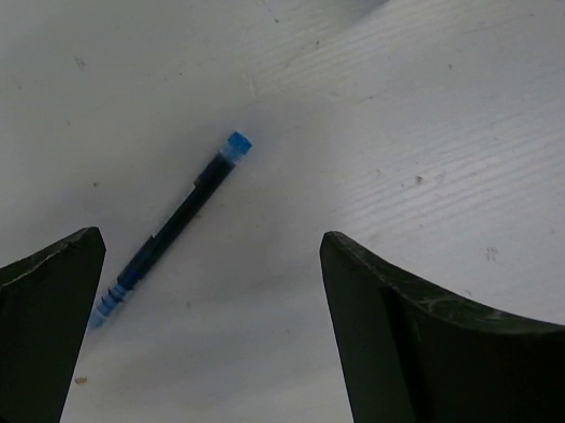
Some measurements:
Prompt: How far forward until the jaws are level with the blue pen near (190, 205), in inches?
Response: roughly 1.1 inches

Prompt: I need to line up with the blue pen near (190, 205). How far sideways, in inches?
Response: 0.4 inches left

